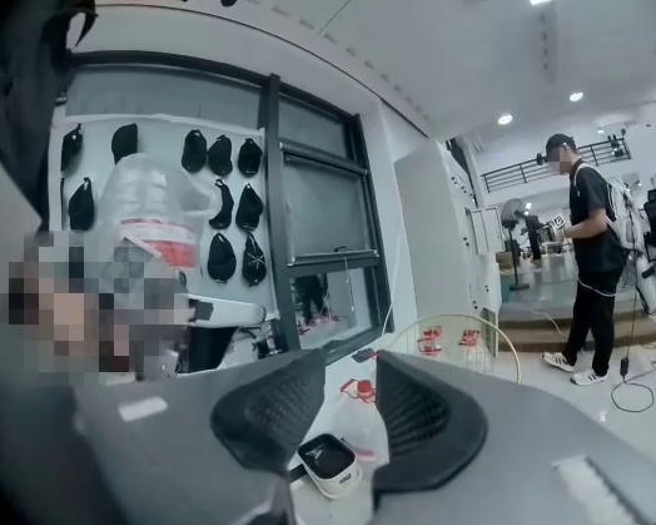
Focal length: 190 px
The distance between the camera and the point at (204, 236) comes out to 37.2 in.
The distance between the camera and the point at (264, 298) comes out to 43.1 in.
The distance between the camera and the point at (485, 102) comes out to 57.0 in.
